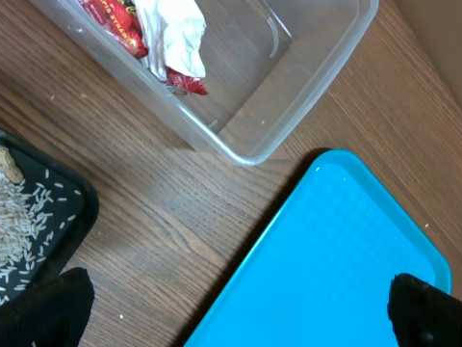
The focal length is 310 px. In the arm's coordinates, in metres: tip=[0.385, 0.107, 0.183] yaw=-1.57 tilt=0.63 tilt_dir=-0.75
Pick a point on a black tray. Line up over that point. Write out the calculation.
Black tray: at (81, 206)
Spot straight below the gripper: (141, 210)
Offset right in the picture: about -0.045 m
Offset up in the picture: about 0.006 m
Picture right, in the arm's axes = (cos(yaw), sin(yaw)) = (cos(-1.57), sin(-1.57)) = (0.001, -1.000)
Picture up, in the arm's axes = (-sin(yaw), cos(yaw)) = (1.000, 0.001)
Move = offset right * picture right + offset up * picture up = -0.045 * (0.001, -1.000) + 0.006 * (1.000, 0.001) = (0.006, 0.045) m
New position = tip + move = (0.385, 0.107) + (0.006, 0.045) = (0.391, 0.152) m
Distance to move = sqrt(0.006^2 + 0.045^2) = 0.045 m
Lined up before the move (within 0.02 m)? 0.045 >= 0.02, so no
